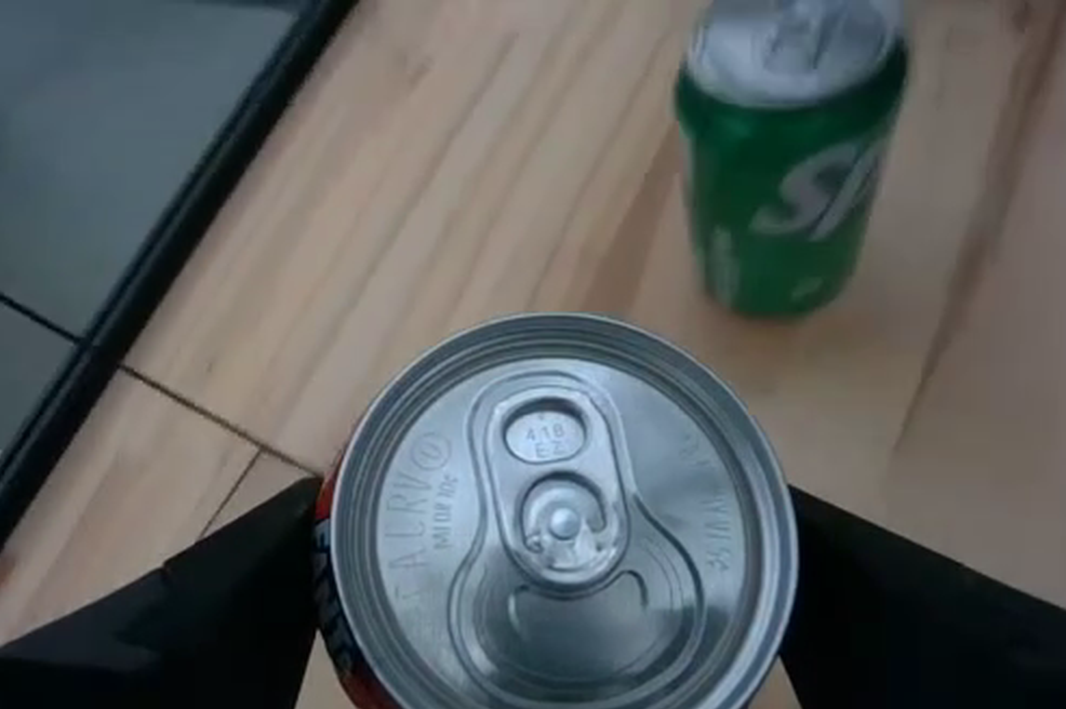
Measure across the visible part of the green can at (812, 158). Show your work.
True span: about 5.7 cm
Endpoints: (686, 158), (881, 158)
Span in pixels = 881 - 686 = 195 px
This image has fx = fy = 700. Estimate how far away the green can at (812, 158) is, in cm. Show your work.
Distance = focal length * true span / span in pixels = 700 * 5.7 / 195 = 20.5 cm
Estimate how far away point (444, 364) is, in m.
0.089
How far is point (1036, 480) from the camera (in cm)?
24.1
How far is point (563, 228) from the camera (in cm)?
35.2
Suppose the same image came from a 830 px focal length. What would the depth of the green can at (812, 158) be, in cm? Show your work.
Distance = focal length * true span / span in pixels = 830 * 5.7 / 195 = 24.3 cm
